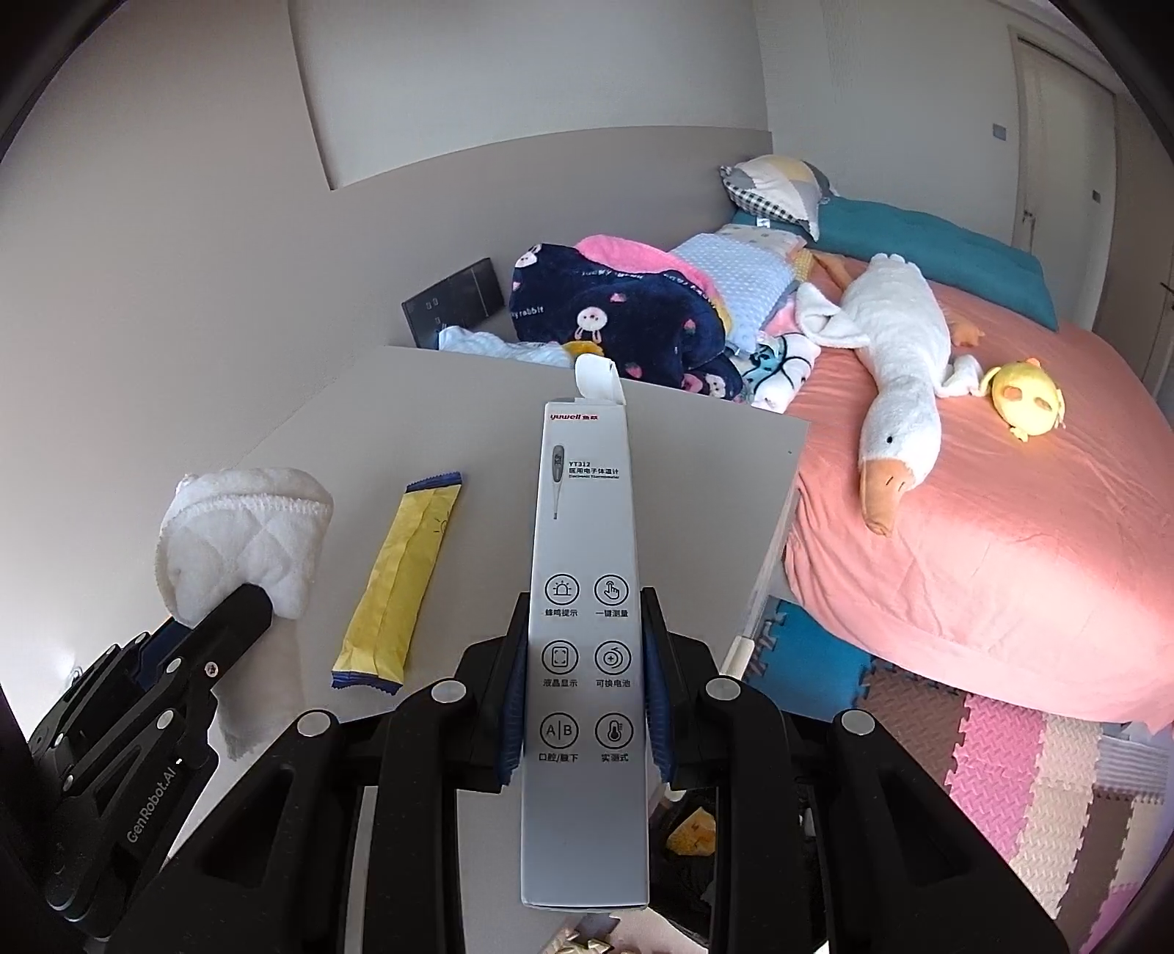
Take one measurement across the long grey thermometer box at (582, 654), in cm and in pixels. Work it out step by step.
Real size ≈ 2.5 cm
Edge pixels: (528, 654), (640, 654)
Size in pixels = 640 - 528 = 112 px
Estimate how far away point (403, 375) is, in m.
0.44
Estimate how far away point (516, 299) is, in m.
0.60
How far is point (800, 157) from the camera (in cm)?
182.7
